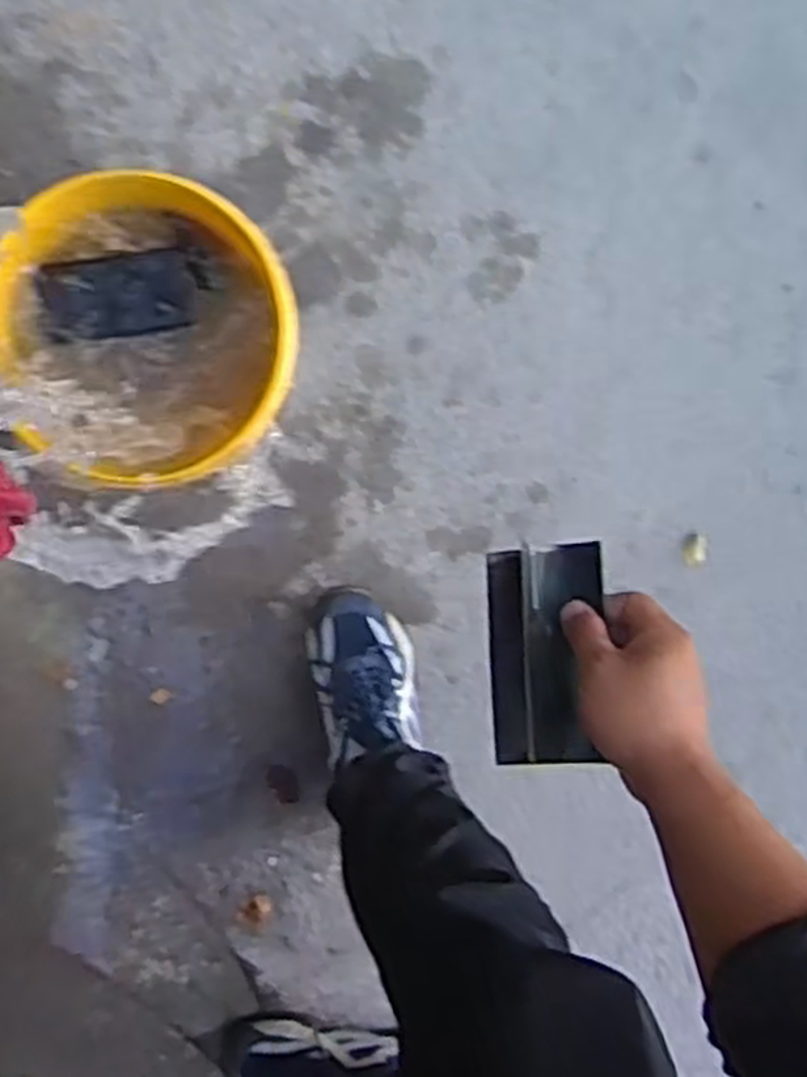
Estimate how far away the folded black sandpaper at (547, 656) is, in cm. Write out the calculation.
Opposite edges: (544, 547), (551, 764)
Actual span ≈ 13.8 cm
Span in pixels = √((551 - 544)² + (764 - 547)²) = 217 px
Focal length ≈ 1030 px
Distance = focal length · actual span / span in pixels = 1030 · 13.8 / 217 = 65.5 cm
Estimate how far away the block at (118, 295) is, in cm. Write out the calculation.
Opposite edges: (39, 304), (200, 285)
Actual span ≈ 14.4 cm
Span in pixels = √((200 - 39)² + (304 - 285)²) = 162 px
Distance = focal length · actual span / span in pixels = 1030 · 14.4 / 162 = 91.6 cm
